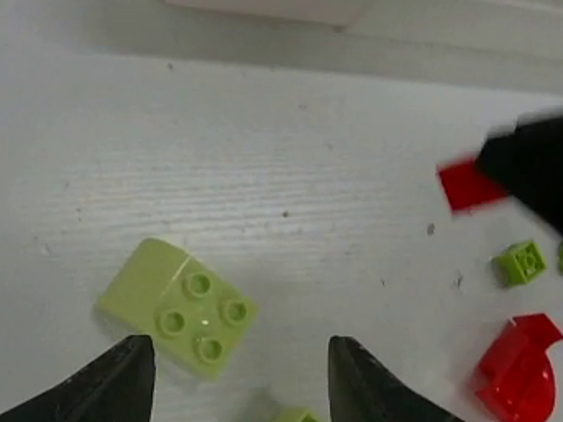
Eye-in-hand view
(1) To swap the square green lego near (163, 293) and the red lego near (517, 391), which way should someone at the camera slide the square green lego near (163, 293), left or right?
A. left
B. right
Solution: B.
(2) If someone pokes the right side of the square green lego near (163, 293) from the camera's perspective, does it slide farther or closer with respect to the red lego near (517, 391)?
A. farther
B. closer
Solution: A.
